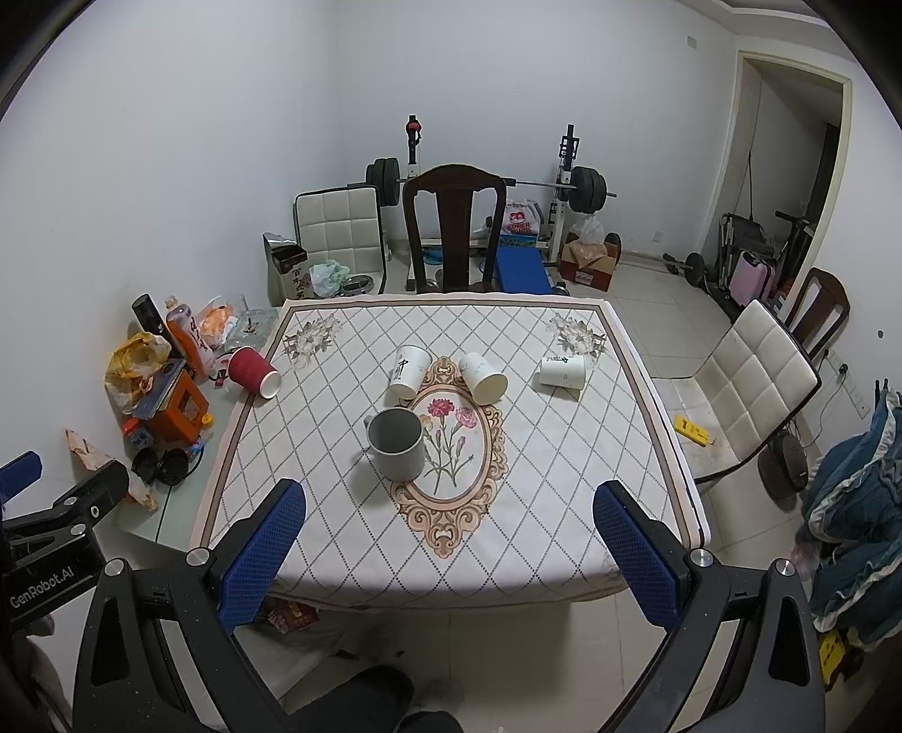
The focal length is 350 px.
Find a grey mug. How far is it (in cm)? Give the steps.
Location: (396, 428)
Opposite edges: (390, 407), (402, 481)
Apparent size = sqrt((402 - 390)^2 + (481 - 407)^2) = 75 px
True size ≈ 11.9 cm
Distance from the camera = focal length * true size / apparent size = 350 * 11.9 / 75 = 55.5 cm
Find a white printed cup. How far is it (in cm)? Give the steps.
Location: (486, 383)
Opposite edges: (473, 352), (496, 401)
Apparent size = sqrt((496 - 473)^2 + (401 - 352)^2) = 54 px
True size ≈ 10.3 cm
Distance from the camera = focal length * true size / apparent size = 350 * 10.3 / 54 = 66.8 cm
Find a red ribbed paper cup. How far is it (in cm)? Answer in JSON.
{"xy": [248, 370], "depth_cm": 62.8}
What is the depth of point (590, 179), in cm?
176.5
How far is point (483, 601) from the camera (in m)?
0.45
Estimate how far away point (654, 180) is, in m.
2.07
